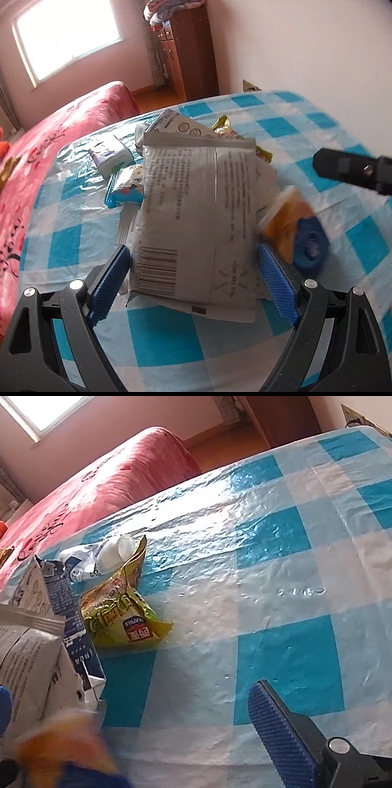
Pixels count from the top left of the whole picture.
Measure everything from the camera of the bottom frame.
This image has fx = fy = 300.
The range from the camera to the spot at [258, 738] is 0.127 meters.
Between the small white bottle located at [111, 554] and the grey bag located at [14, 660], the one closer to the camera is the grey bag.
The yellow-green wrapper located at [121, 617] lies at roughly 0.185 meters from the camera.
